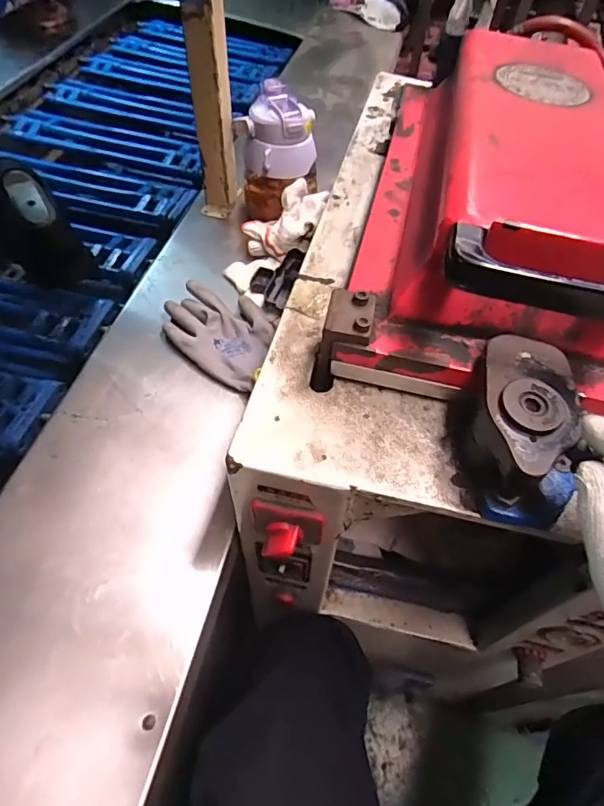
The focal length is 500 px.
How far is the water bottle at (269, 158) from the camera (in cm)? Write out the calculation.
Edge pixels: (262, 82), (281, 213)
Actual size ≈ 18.9 cm
Apparent size = √((281 - 262)² + (213 - 82)²) = 132 px
Distance = focal length × actual size / apparent size = 500 × 18.9 / 132 = 71.6 cm
